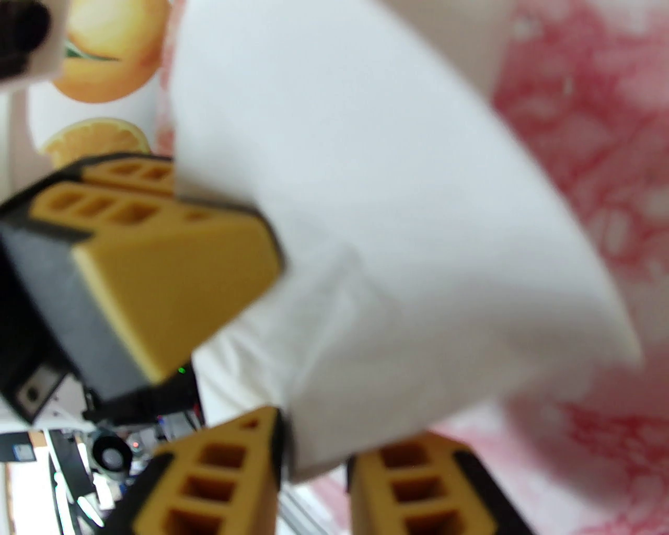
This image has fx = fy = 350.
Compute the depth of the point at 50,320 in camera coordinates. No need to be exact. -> 62 mm
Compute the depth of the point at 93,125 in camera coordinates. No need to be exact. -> 500 mm
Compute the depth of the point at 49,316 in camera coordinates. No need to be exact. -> 61 mm
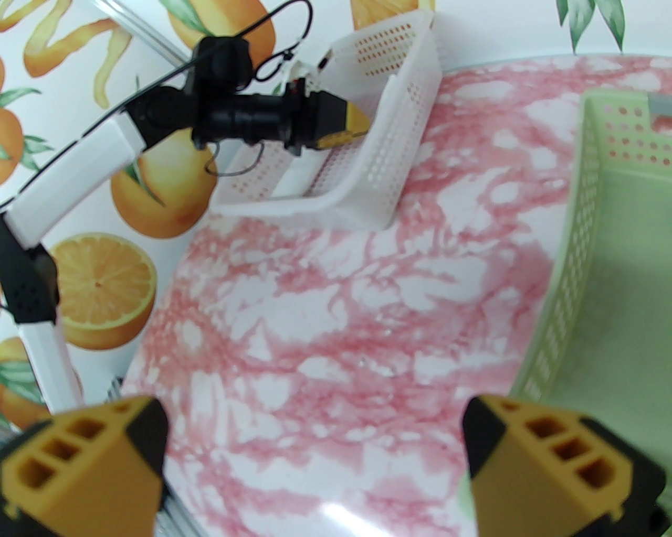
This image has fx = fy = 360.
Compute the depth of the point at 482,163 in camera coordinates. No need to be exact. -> 324 mm
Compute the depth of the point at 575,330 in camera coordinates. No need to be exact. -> 189 mm
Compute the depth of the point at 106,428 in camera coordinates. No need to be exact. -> 65 mm
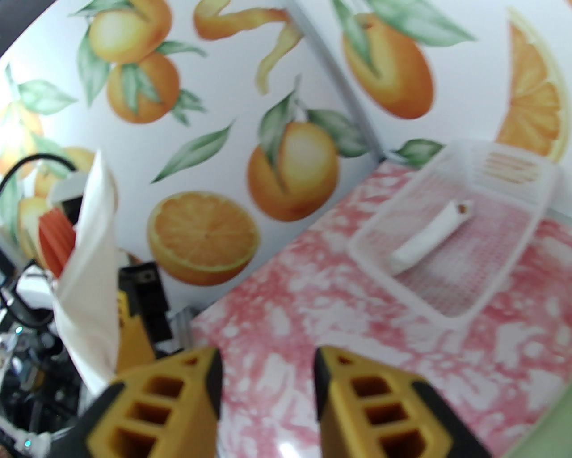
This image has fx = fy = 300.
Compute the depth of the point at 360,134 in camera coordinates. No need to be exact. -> 831 mm
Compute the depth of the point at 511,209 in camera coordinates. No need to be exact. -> 406 mm
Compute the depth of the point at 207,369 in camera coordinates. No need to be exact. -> 72 mm
